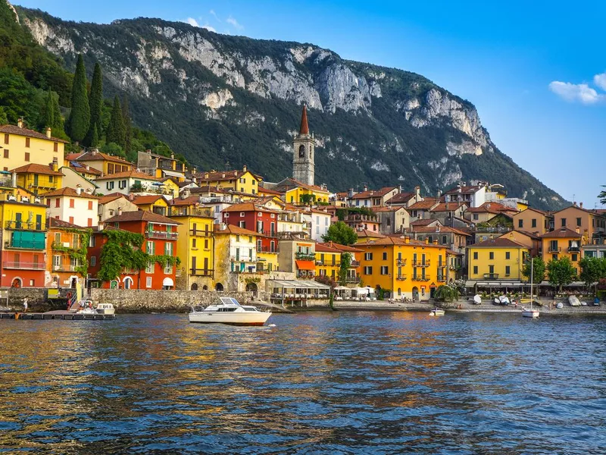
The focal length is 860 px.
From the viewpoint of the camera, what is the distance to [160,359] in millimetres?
34594

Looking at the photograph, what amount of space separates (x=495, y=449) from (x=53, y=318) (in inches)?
1835

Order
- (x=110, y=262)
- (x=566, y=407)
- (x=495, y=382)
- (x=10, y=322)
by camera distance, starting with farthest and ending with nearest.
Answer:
(x=110, y=262) > (x=10, y=322) > (x=495, y=382) > (x=566, y=407)

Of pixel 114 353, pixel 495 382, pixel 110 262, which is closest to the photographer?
pixel 495 382

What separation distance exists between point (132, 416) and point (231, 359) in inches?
517

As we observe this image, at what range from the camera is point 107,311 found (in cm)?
6334

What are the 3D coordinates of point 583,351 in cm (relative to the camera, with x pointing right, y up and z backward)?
(1422, -628, -4341)

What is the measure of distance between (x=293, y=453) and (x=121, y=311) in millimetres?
54010

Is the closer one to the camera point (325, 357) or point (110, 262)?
point (325, 357)

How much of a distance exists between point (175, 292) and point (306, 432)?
56.4 metres

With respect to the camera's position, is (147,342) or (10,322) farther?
(10,322)

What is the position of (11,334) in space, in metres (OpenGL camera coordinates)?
(-15.19, -5.55, -44.66)

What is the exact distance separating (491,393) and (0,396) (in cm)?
1513

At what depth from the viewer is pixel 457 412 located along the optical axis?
24000 mm

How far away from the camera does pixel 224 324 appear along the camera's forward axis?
5962 centimetres

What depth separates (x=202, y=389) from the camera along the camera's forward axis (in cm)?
2692

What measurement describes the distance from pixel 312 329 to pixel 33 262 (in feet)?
92.2

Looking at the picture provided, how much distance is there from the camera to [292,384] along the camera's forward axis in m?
28.5

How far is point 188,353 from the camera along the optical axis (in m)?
37.0

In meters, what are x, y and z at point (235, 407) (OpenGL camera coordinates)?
(-1.88, -5.04, -23.98)

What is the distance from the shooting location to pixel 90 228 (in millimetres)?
76688

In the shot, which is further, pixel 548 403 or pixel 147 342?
pixel 147 342

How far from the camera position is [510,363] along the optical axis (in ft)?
120
